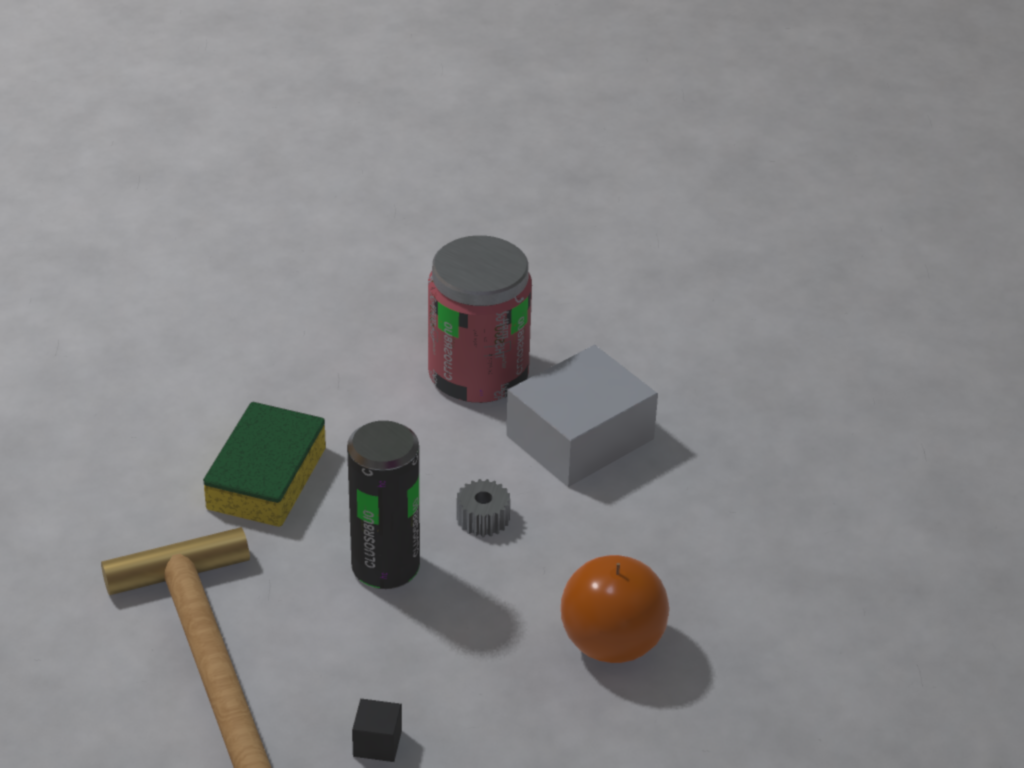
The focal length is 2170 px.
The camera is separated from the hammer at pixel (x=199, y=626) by 1.60m.
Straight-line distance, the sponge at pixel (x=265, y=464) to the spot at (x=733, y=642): 0.40m.
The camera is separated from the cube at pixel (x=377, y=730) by 1.52m.
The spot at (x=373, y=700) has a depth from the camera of 1.54m.
